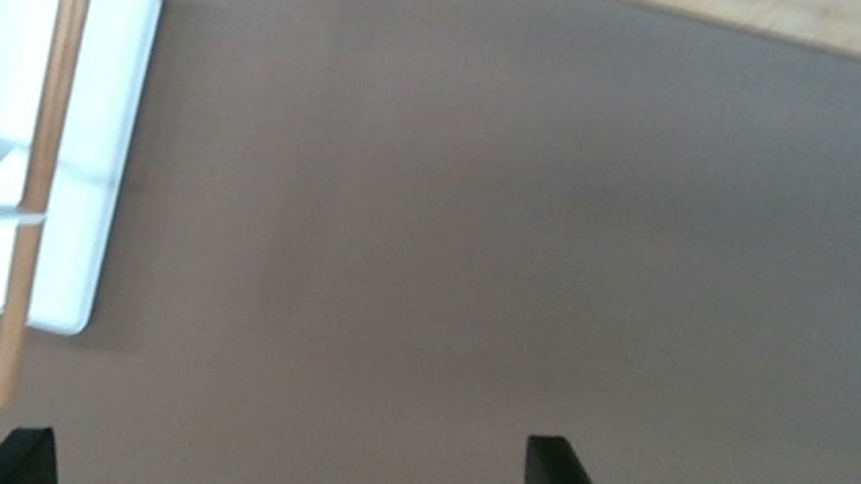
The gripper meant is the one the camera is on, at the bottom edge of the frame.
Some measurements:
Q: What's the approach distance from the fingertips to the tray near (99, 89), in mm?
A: Roughly 333 mm.
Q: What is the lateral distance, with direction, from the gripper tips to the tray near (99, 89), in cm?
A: Left 14.0 cm.
